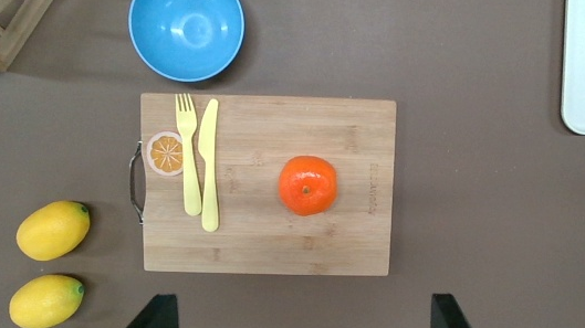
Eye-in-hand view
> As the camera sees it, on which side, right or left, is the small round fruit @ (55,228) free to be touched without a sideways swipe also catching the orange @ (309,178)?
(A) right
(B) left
(B) left
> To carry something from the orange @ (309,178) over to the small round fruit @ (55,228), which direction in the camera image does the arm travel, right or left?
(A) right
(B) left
(B) left
